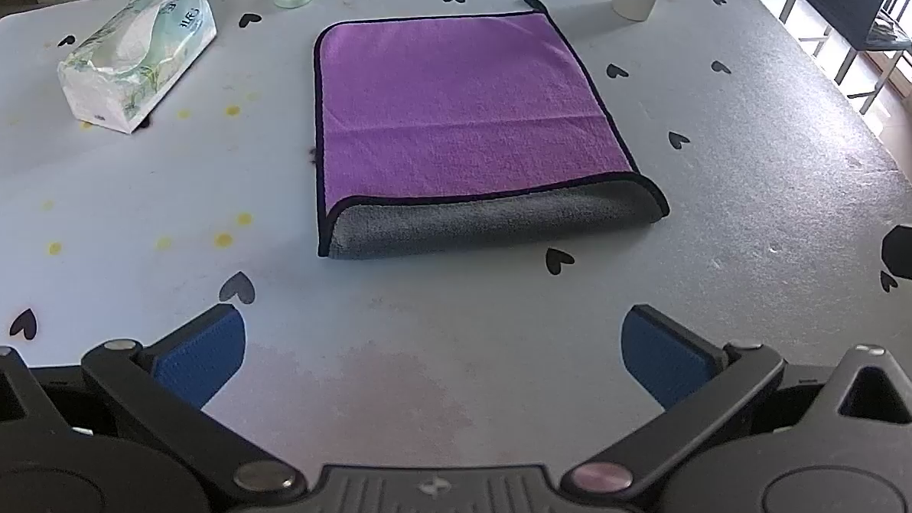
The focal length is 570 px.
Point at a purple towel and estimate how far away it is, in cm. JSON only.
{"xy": [457, 131], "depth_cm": 53.7}
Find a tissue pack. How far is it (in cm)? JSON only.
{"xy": [118, 76], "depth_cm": 47.7}
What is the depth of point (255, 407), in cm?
35.5
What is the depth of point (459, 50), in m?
0.62
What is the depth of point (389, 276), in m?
0.43
